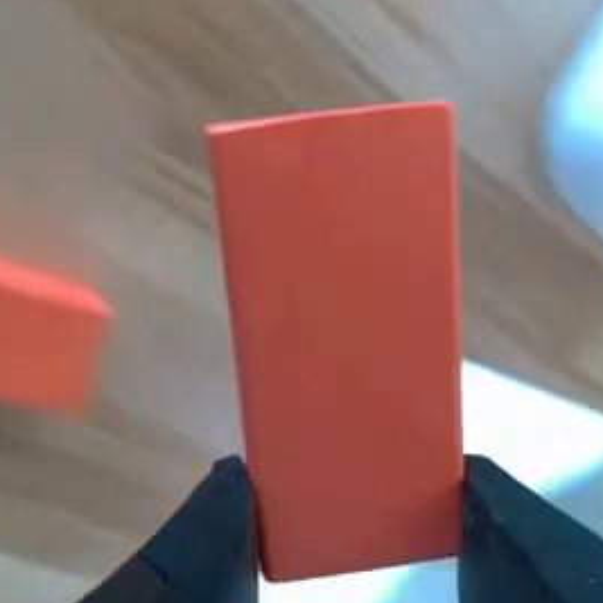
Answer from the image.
the red block width, estimated - 2.8 centimeters.
physical length of the red block - 5.9 centimeters.
the red block camera range - 9.0 centimeters.
